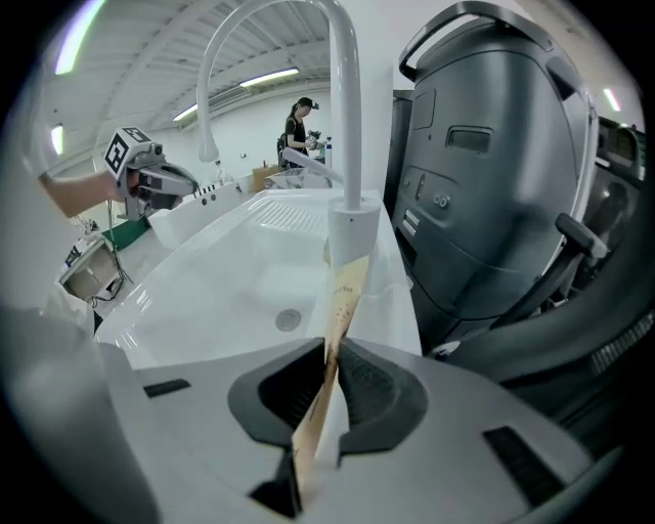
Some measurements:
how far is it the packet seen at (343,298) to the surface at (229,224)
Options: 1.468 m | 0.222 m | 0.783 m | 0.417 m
0.417 m
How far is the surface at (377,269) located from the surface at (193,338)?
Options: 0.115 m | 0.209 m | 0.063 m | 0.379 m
0.379 m
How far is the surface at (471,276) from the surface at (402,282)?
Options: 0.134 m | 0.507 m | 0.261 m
0.261 m
